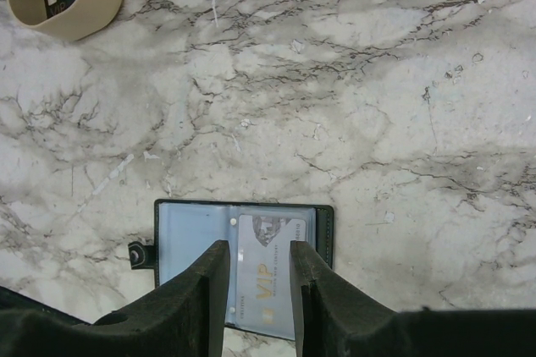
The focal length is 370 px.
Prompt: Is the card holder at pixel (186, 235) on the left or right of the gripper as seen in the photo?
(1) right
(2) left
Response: 2

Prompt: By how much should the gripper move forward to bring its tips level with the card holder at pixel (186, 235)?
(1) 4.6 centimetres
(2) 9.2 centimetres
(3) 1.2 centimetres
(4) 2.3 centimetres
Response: 2

